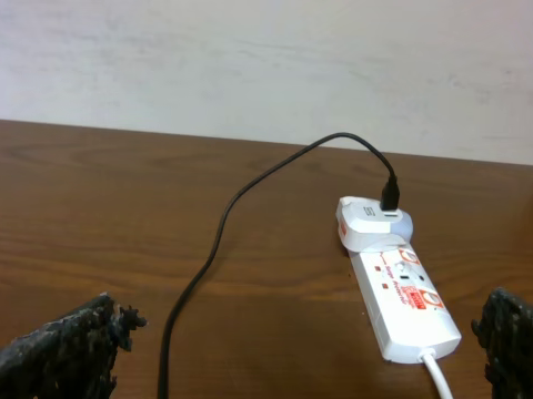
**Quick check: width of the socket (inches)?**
I'd estimate 2.6 inches.

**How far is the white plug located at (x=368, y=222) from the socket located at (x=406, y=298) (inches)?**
Roughly 3.1 inches.

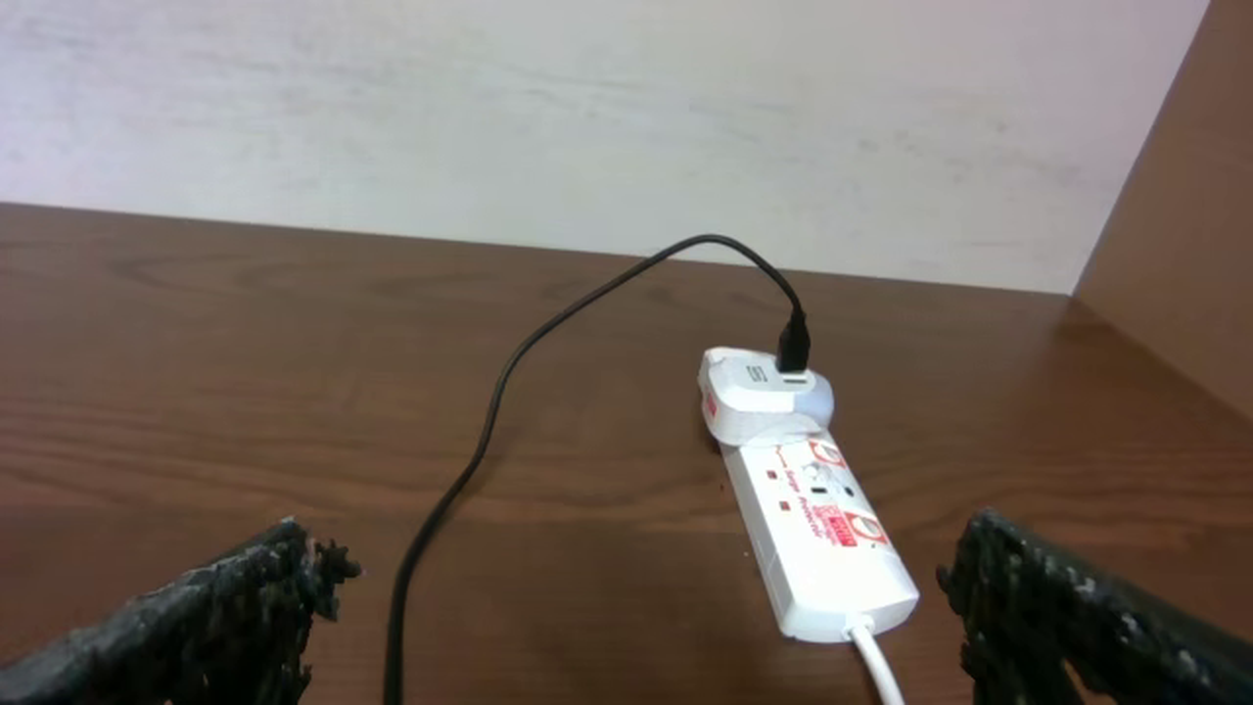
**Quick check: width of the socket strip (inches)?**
I'd estimate 2.5 inches.

